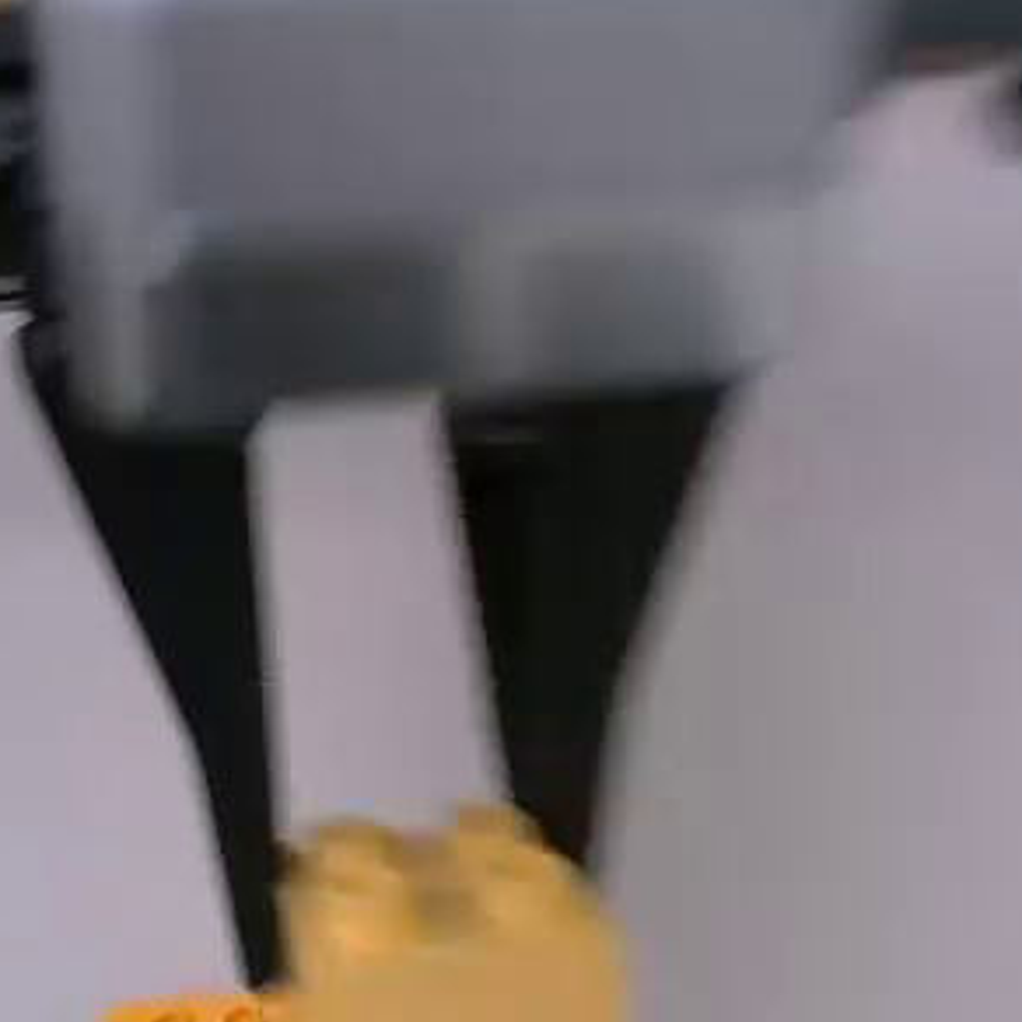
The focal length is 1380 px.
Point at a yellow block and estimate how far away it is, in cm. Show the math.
Position in the image: (460, 960)
Endpoints: (297, 979), (621, 951)
Size in the image = sqrt((621 - 297)^2 + (979 - 951)^2) = 325 px
Actual size: about 3.3 cm
Depth = focal length * actual size / size in the image = 1380 * 3.3 / 325 = 14.0 cm
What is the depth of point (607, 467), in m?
0.141
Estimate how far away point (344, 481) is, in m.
0.379
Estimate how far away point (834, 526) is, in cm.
34.4
